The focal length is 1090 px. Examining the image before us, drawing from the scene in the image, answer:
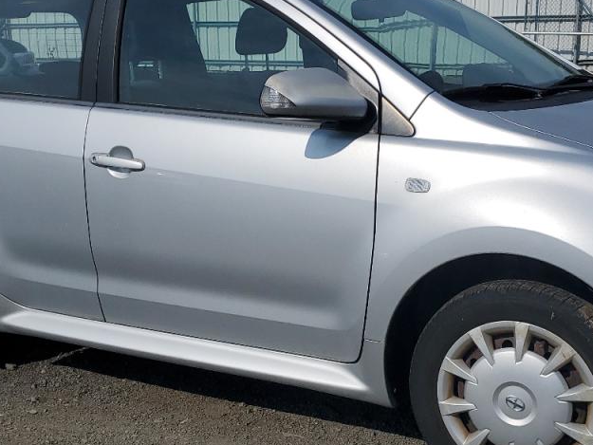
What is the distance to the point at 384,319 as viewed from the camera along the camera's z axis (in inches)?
148

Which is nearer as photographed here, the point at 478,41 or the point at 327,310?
the point at 327,310

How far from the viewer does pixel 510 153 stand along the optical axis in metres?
3.53

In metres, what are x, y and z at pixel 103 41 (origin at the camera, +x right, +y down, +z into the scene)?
(-0.78, -0.74, 4.49)

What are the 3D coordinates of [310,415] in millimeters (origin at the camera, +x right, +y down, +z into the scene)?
(61, 814, 4576)

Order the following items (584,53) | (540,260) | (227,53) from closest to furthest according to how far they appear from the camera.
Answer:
(540,260) < (227,53) < (584,53)

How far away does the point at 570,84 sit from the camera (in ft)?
14.5

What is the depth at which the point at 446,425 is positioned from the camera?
3.67 m

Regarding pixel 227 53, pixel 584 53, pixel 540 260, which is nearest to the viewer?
pixel 540 260

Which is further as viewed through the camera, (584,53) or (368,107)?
(584,53)

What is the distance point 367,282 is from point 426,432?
56 centimetres

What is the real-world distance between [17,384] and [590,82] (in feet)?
9.54

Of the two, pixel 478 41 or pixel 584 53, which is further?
pixel 584 53

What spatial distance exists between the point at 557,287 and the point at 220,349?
1.39 meters

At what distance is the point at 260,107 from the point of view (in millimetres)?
4013

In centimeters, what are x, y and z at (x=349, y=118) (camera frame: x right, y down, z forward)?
(18, -36, 371)

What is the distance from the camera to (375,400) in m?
3.89

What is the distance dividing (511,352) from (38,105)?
229 cm

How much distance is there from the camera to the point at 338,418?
4523 mm

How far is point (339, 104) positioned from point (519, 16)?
19.0 meters

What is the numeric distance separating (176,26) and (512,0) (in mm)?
18451

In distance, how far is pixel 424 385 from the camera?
3.69 metres

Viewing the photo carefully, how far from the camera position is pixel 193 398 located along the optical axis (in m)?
4.82
